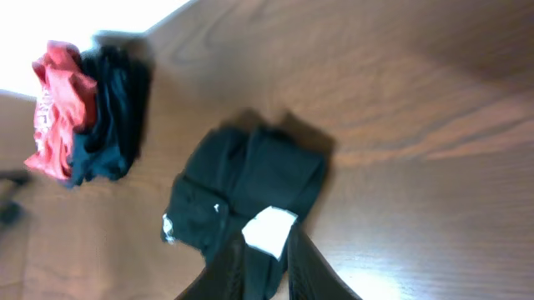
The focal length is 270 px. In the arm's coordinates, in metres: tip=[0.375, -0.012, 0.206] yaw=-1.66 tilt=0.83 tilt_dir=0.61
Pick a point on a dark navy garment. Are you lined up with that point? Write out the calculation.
Dark navy garment: at (249, 173)
Where the gripper would land if lowered straight down: (390, 215)
Offset right in the picture ≈ -0.130 m
Offset up in the picture ≈ 0.043 m
Picture right, in the arm's axes = (cos(yaw), sin(yaw)) = (cos(-1.66), sin(-1.66)) = (-0.089, -0.996)
Picture up, in the arm's axes = (-sin(yaw), cos(yaw)) = (0.996, -0.089)
Move = offset right × picture right + offset up × picture up = -0.130 × (-0.089, -0.996) + 0.043 × (0.996, -0.089) = (0.054, 0.126) m
New position = tip + move = (0.375, -0.012) + (0.054, 0.126) = (0.429, 0.114) m
Length of the move = √(0.054² + 0.126²) = 0.137 m
Lined up (within 0.02 m)? 0.137 ≥ 0.02, so no
